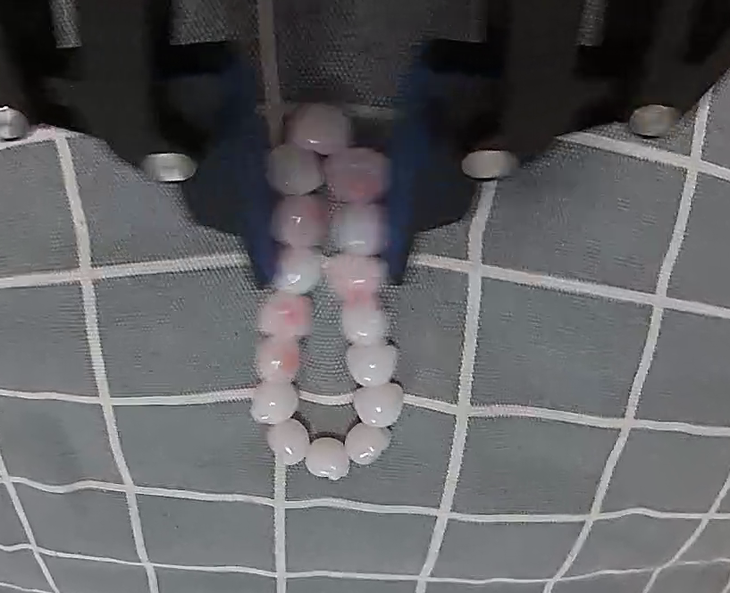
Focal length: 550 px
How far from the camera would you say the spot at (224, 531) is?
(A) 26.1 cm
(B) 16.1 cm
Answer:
B
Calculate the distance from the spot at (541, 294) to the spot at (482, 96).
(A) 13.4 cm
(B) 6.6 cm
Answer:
B
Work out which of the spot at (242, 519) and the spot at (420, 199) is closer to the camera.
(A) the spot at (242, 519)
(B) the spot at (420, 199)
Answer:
B
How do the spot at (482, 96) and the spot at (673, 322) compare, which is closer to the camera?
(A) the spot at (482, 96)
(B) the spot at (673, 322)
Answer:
A
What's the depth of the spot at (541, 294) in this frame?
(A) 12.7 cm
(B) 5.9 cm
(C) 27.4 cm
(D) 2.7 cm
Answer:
A
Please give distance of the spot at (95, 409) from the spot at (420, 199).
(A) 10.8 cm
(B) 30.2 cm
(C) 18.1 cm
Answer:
A
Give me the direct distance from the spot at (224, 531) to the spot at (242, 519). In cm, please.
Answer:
1.0 cm
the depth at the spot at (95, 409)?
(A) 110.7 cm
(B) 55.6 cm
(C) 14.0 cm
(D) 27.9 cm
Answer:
C
